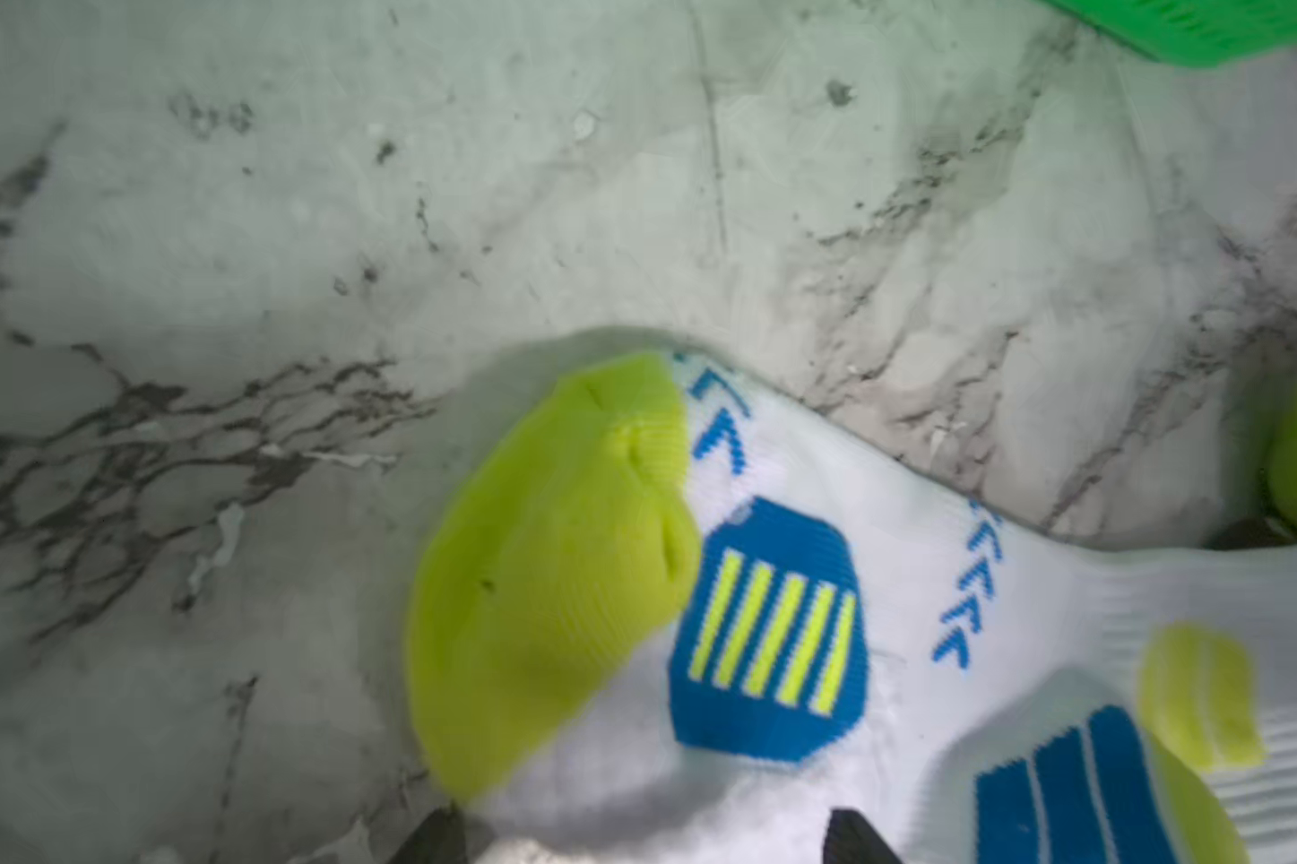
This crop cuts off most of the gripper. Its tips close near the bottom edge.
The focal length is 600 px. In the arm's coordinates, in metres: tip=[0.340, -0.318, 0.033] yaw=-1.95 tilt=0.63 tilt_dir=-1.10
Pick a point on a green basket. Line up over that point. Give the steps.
Green basket: at (1197, 9)
Going straight down, the gripper lands at: (632, 837)
Error right in the picture ≈ 0.150 m
Error up in the picture ≈ 0.163 m
Picture right, in the arm's axes = (cos(yaw), sin(yaw)) = (cos(-1.95), sin(-1.95)) = (-0.370, -0.929)
Picture up, in the arm's axes = (-sin(yaw), cos(yaw)) = (0.929, -0.370)
Move = error right × picture right + error up × picture up = 0.150 × (-0.370, -0.929) + 0.163 × (0.929, -0.370) = (0.096, -0.200) m
Goal = tip + move = (0.340, -0.318) + (0.096, -0.200) = (0.436, -0.518) m
Length of the move = √(0.096² + (-0.200)²) = 0.222 m
Lined up to begin with (within 0.02 m)? 0.222 ≥ 0.02, so no
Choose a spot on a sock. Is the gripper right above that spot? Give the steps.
Sock: at (731, 633)
Going straight down, the gripper lands at: (632, 837)
Error right in the picture ≈ 0.019 m
Error up in the picture ≈ 0.029 m
Picture right, in the arm's axes = (cos(yaw), sin(yaw)) = (cos(-1.95), sin(-1.95)) = (-0.370, -0.929)
Picture up, in the arm's axes = (-sin(yaw), cos(yaw)) = (0.929, -0.370)
Move = error right × picture right + error up × picture up = 0.019 × (-0.370, -0.929) + 0.029 × (0.929, -0.370) = (0.020, -0.028) m
Goal = tip + move = (0.340, -0.318) + (0.020, -0.028) = (0.360, -0.346) m
Length of the move = √(0.020² + (-0.028)²) = 0.034 m
Lined up (within 0.02 m)? 0.034 ≥ 0.02, so no
